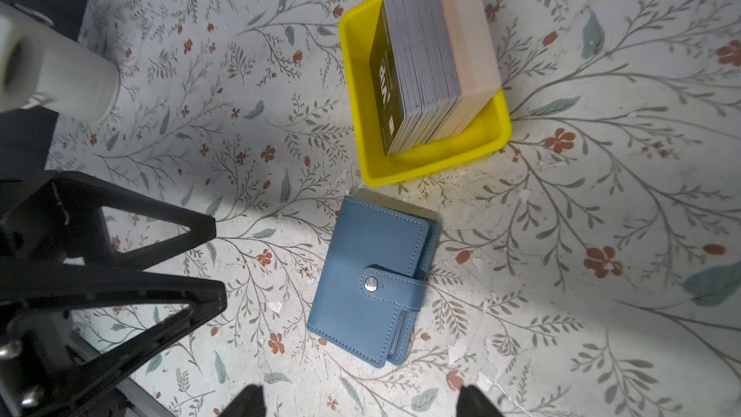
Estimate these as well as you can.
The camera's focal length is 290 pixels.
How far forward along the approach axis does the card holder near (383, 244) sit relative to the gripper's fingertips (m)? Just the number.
0.132
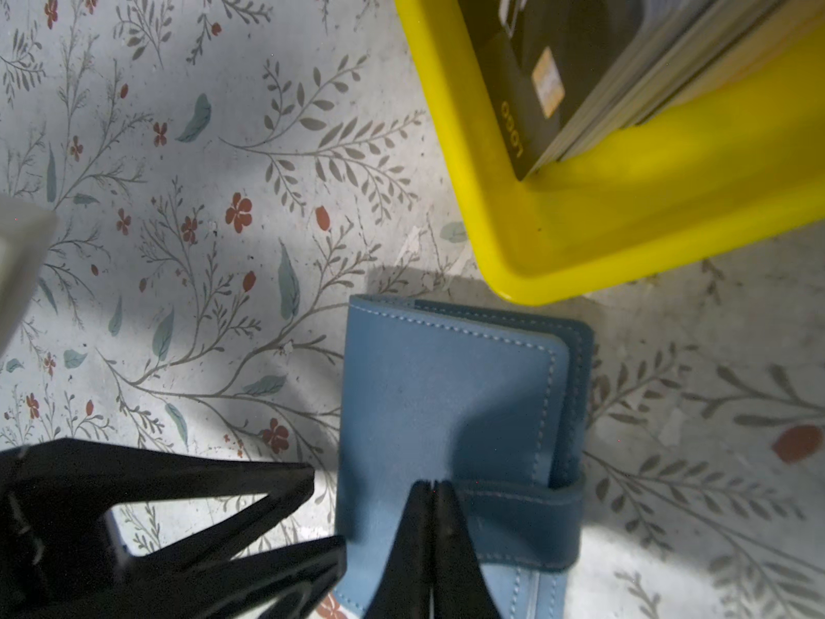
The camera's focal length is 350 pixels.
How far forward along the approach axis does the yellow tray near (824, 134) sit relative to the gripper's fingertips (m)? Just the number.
0.025
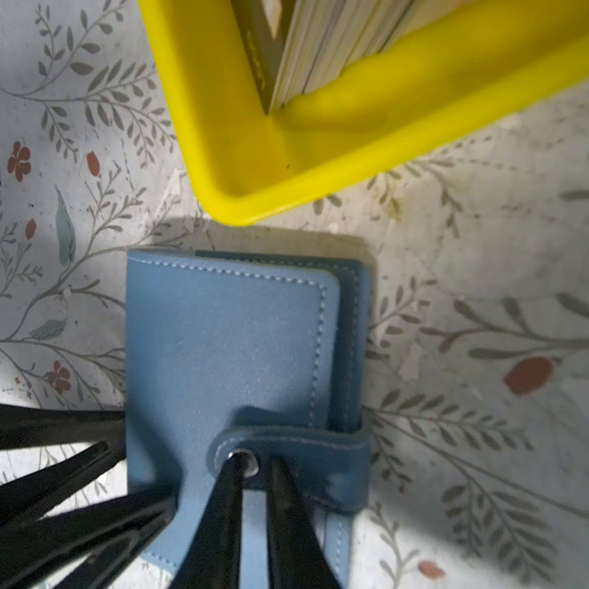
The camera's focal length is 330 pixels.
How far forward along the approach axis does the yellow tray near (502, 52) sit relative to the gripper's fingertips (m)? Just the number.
0.028
